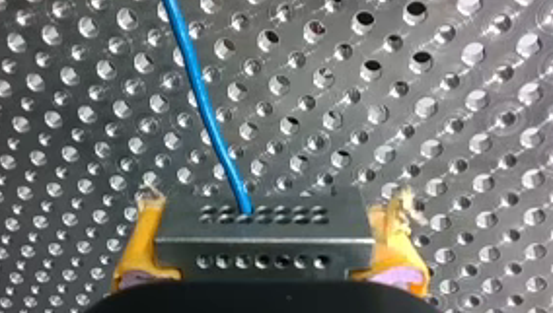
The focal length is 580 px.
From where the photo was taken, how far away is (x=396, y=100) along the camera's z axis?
0.828 feet

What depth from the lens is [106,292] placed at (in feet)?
1.166

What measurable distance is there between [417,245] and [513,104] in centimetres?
8.4

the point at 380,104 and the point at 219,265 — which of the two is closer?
the point at 219,265

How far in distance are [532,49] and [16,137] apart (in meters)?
0.250

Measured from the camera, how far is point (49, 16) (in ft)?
0.874

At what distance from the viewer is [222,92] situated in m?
0.267

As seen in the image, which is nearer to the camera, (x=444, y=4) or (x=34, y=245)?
(x=444, y=4)

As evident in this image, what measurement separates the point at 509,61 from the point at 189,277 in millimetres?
171

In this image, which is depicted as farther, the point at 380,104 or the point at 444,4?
the point at 380,104

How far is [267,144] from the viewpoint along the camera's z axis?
277 mm

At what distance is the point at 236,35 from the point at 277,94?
0.102 feet

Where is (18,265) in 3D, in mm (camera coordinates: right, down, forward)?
(-162, 68, 360)

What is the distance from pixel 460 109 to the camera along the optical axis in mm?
249

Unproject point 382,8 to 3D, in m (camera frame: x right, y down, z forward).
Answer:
(0.042, -0.058, 0.235)

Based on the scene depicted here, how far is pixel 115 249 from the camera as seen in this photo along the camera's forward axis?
1.098 feet

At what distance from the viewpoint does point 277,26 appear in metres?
0.247

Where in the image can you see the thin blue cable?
(195, 74)
